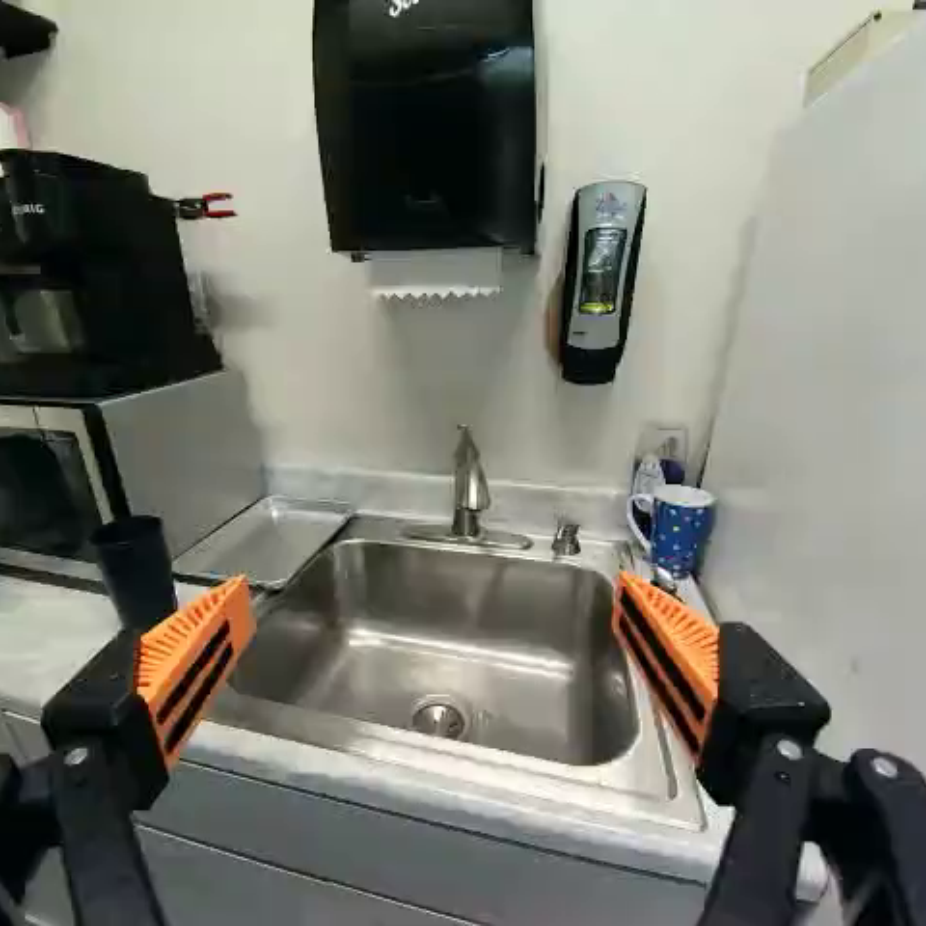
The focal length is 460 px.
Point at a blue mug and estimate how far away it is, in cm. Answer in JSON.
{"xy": [683, 512], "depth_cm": 73.2}
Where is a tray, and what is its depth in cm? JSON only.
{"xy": [267, 541], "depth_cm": 89.1}
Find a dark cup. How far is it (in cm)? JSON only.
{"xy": [134, 558], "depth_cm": 60.1}
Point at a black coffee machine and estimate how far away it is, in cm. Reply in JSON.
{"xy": [83, 298], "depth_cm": 74.7}
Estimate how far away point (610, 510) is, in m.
0.921
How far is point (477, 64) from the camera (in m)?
0.549
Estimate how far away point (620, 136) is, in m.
0.707
